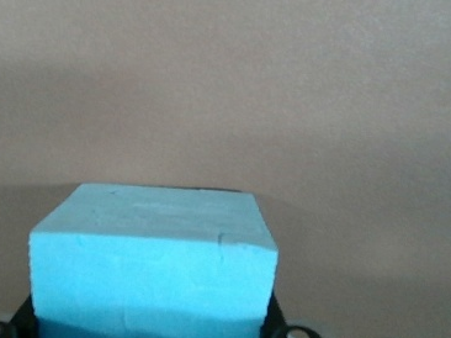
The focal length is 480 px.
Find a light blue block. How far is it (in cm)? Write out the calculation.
Position in the image: (152, 279)
Edges: (33, 299), (269, 299)
Apparent span = 269 - 33 = 236 px
True span ≈ 6.0 cm
Depth = focal length · true span / apparent span = 480 · 6.0 / 236 = 12.2 cm
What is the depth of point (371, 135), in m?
0.176
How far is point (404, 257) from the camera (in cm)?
18.2
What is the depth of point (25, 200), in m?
0.172
